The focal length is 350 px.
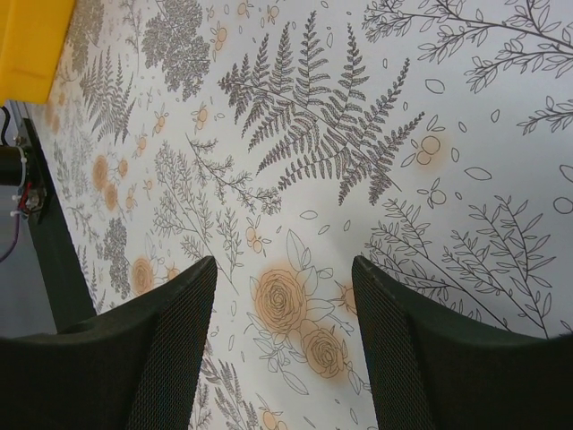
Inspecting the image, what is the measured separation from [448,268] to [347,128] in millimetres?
87

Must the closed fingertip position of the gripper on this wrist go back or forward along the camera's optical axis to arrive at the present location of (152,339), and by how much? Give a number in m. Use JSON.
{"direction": "back", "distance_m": 0.069}

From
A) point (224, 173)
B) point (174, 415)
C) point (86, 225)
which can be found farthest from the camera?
point (86, 225)

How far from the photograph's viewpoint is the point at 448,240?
0.154 metres

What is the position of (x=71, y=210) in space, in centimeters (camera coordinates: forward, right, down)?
(45.0, -27.9, -1.1)

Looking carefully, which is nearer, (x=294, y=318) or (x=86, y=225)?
(x=294, y=318)

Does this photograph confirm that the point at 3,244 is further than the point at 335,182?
Yes

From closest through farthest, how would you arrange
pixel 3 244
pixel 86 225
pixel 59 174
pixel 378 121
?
1. pixel 378 121
2. pixel 86 225
3. pixel 59 174
4. pixel 3 244

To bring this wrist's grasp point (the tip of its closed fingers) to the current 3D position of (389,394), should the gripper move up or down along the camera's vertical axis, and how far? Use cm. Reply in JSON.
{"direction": "down", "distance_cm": 2.9}

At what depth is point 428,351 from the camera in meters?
0.069

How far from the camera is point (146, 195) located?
0.325 m

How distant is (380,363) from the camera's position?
104mm

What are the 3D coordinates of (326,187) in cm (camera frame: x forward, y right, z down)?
(19.6, 2.2, -1.7)

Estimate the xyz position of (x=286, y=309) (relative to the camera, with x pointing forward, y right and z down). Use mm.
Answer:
(213, 0, 55)

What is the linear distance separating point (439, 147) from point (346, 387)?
0.130 m

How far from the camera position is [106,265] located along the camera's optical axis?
37.7 cm

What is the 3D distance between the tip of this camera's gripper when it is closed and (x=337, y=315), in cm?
6.0

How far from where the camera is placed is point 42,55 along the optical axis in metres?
0.473

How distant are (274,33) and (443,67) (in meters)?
0.115

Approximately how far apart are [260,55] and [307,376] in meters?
0.203

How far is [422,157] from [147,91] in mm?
270

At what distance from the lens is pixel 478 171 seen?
14.7 cm

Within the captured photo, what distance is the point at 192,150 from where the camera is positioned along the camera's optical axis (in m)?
0.279

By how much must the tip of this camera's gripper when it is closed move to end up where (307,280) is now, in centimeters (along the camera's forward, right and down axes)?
(5.5, 1.3, 1.7)

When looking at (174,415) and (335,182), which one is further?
(335,182)

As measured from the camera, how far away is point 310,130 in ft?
0.670
